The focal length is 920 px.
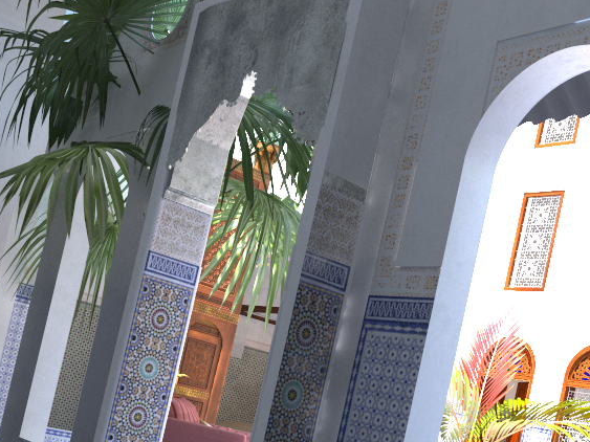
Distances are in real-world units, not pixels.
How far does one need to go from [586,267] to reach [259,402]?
5764mm

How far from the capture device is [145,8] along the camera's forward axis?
222 inches

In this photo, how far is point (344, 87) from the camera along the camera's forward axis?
3475 millimetres

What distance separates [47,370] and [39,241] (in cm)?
116

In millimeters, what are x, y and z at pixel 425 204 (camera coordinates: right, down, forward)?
(454, -51, 3251)

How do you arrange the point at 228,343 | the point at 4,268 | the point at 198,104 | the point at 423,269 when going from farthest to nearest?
the point at 228,343 > the point at 4,268 > the point at 198,104 > the point at 423,269

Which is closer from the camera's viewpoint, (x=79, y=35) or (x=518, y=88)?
(x=518, y=88)

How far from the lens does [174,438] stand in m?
5.32

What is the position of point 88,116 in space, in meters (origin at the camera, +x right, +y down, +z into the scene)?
(-1.29, -0.64, 5.88)

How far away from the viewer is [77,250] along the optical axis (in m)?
5.29

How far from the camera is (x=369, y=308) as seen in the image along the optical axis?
3.32 meters

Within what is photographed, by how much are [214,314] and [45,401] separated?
2.02m

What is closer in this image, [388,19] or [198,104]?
[388,19]

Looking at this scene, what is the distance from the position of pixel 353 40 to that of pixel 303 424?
142 centimetres

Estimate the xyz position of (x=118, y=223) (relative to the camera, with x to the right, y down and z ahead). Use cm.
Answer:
(-93, 2, 491)

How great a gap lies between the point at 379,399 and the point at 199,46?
1947 mm

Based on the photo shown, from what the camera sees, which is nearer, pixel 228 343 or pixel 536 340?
pixel 228 343

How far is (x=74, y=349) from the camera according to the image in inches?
365

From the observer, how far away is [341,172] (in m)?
3.45

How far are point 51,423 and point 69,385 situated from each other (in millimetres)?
424

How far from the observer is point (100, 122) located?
530cm

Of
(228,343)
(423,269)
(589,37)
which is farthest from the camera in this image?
(228,343)

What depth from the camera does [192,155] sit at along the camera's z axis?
14.1 ft
